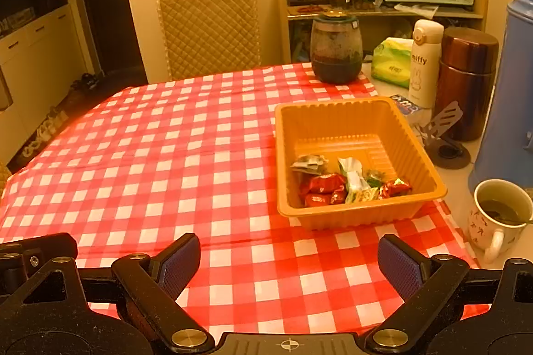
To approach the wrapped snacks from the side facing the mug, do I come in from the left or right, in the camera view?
right
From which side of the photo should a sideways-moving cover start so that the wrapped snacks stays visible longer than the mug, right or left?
right
